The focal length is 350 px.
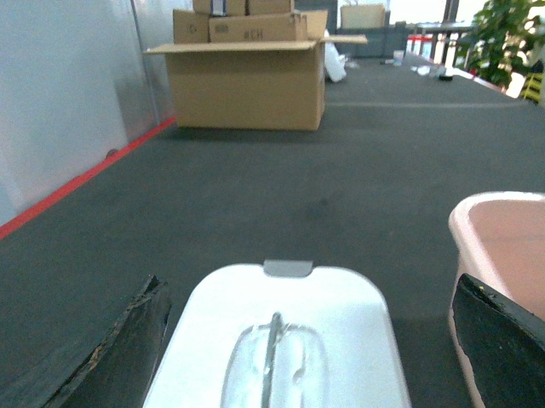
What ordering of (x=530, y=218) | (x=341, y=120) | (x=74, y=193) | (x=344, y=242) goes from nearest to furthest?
1. (x=530, y=218)
2. (x=344, y=242)
3. (x=74, y=193)
4. (x=341, y=120)

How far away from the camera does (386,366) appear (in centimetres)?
33.8

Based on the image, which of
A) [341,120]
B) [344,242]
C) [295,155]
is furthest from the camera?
[341,120]

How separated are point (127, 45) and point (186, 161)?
1.476 ft

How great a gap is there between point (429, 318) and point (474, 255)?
0.550ft

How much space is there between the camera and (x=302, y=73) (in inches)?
38.06

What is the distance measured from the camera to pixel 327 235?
558 millimetres

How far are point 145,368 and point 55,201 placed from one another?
0.747 m

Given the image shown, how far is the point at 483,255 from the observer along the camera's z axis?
25.9 centimetres

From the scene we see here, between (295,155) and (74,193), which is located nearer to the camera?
(74,193)

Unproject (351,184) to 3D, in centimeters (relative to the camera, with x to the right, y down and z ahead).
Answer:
(15.0, -5.6, 71.6)

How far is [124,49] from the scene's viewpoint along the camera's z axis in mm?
1002

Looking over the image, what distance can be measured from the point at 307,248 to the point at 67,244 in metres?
0.395

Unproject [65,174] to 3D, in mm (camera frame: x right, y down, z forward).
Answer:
(-502, -87, 797)

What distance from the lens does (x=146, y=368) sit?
8.7cm

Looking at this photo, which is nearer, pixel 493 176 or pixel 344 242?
pixel 344 242

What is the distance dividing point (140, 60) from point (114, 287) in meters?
0.877

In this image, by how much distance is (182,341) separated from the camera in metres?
0.373

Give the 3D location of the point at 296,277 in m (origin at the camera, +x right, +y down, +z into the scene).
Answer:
(0.022, 0.086, 0.447)

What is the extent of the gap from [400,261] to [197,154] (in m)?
0.624

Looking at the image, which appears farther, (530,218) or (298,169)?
(298,169)

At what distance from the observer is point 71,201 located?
0.697 metres

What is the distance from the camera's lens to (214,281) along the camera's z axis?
44.8 centimetres
